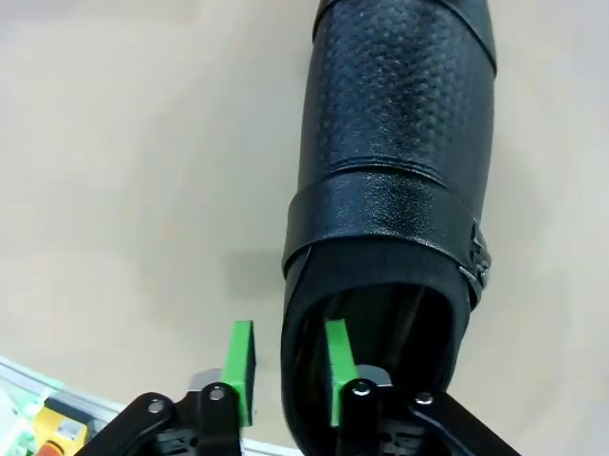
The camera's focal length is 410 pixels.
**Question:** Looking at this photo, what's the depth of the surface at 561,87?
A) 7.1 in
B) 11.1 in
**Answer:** A) 7.1 in

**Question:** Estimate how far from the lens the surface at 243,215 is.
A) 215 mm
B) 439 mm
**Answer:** A) 215 mm

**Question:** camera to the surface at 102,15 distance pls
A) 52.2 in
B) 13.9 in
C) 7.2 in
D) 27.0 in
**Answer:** C) 7.2 in

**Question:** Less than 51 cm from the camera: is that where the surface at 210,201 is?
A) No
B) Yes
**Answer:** B) Yes

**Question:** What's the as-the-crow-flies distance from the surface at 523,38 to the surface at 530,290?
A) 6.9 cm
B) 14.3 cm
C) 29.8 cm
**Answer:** B) 14.3 cm

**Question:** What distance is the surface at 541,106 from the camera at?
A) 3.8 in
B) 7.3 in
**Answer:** B) 7.3 in

